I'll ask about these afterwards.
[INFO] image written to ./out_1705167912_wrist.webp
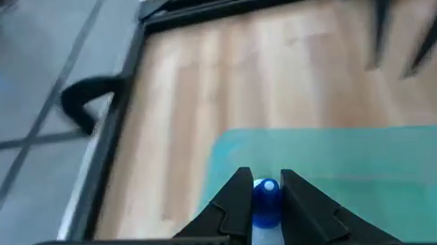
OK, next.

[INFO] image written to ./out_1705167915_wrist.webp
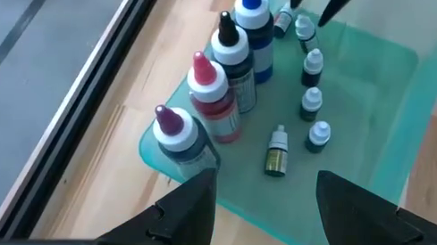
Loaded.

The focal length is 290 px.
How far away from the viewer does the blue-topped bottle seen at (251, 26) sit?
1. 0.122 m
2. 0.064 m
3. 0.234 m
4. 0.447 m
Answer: 3
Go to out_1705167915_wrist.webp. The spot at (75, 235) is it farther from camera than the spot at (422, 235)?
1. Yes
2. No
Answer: 1
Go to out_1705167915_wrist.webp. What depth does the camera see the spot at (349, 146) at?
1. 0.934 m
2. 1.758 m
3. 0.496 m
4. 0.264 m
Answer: 4
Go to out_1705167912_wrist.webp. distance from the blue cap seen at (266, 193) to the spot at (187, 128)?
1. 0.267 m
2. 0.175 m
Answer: 1
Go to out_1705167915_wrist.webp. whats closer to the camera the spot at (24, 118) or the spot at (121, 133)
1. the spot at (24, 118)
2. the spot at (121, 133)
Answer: 2
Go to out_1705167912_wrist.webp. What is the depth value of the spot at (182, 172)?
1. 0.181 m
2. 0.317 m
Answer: 2
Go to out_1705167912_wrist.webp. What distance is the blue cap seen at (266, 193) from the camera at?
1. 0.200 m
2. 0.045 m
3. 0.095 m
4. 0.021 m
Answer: 3
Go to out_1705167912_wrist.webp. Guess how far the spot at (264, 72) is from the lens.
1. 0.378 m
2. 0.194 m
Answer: 1
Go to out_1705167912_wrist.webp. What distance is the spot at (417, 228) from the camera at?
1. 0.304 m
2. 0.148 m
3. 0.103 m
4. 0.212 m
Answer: 4
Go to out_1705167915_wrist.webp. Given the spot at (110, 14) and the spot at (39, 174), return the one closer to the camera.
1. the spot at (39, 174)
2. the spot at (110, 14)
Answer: 1
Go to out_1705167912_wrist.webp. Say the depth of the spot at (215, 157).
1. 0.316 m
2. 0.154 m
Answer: 1
